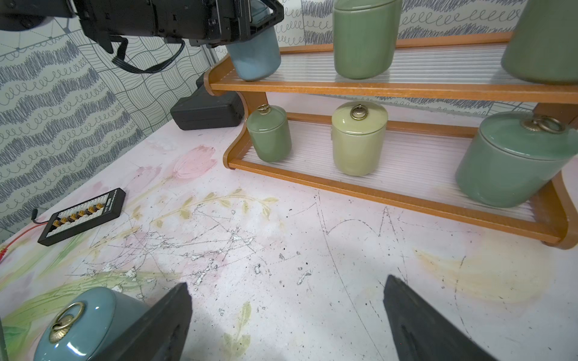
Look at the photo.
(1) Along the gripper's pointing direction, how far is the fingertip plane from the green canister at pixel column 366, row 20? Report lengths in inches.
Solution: 7.8
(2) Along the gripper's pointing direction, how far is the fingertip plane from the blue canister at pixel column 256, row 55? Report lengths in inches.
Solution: 10.7
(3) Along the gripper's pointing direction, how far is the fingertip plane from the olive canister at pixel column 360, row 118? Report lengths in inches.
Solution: 8.9
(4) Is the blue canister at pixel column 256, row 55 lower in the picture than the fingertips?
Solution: Nope
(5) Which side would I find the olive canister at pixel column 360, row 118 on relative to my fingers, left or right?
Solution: right
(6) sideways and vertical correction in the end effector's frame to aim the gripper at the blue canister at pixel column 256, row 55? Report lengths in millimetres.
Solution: 46 to the left, then 103 up
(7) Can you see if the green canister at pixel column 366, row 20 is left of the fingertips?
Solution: Nope
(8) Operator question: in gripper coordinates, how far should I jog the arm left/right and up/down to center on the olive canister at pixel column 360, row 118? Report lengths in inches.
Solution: 4.0 to the right, then 1.2 up
